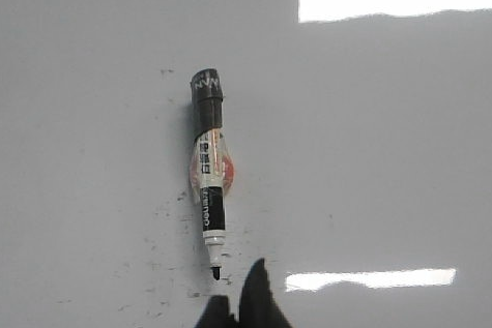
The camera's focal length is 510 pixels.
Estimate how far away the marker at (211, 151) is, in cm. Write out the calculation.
True size ≈ 13.3 cm
Endpoints: (211, 68), (211, 271)
Apparent size = 271 - 68 = 203 px
Depth = focal length · true size / apparent size = 510 · 13.3 / 203 = 33.4 cm
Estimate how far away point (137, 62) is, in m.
0.368
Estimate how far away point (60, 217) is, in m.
0.346
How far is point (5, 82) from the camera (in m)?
0.366
